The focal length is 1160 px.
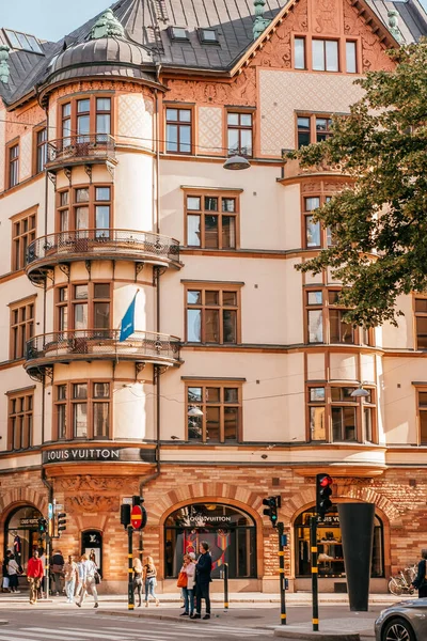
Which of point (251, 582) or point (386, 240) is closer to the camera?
point (386, 240)

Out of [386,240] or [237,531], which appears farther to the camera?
[237,531]

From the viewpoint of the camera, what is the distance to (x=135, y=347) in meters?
44.4

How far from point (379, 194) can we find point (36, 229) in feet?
72.7

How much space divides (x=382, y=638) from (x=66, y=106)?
31599 mm

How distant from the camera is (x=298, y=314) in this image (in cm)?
4681

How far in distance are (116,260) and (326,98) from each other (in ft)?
38.5

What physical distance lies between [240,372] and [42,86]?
47.4 feet

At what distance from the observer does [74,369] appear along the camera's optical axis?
44.8 metres

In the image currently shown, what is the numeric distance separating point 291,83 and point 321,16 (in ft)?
11.4

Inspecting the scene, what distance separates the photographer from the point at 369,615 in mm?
29781

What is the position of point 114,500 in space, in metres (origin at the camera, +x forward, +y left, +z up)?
(44.09, 3.76, -6.85)

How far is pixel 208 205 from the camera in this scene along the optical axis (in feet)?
156

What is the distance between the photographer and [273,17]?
51.1m

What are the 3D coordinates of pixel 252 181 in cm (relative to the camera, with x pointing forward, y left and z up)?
(4788, -161, 576)

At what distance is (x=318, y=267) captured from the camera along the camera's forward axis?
105ft

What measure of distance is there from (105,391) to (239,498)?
6.78 m

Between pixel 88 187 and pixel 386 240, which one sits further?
pixel 88 187

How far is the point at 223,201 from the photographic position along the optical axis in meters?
47.6

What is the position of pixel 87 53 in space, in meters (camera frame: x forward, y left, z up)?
(46.69, 5.10, 10.73)

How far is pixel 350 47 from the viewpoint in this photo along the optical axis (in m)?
49.9
